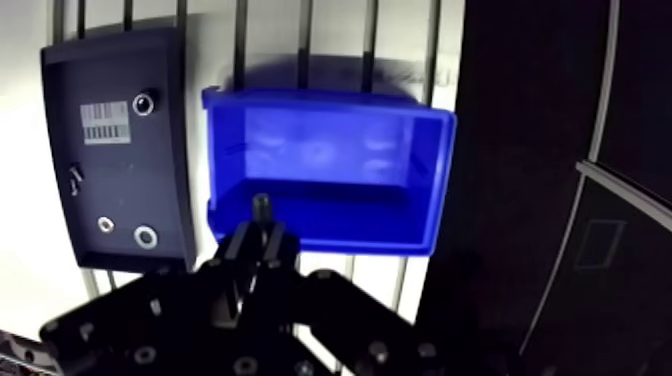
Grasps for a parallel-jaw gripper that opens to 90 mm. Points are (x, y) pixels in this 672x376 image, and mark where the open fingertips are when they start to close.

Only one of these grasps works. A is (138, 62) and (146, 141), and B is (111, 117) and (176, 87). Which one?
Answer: A

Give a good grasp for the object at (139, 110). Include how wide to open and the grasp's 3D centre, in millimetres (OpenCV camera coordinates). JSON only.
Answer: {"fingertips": [[141, 78], [156, 125]], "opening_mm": 42, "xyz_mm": [-149, -78, 279]}

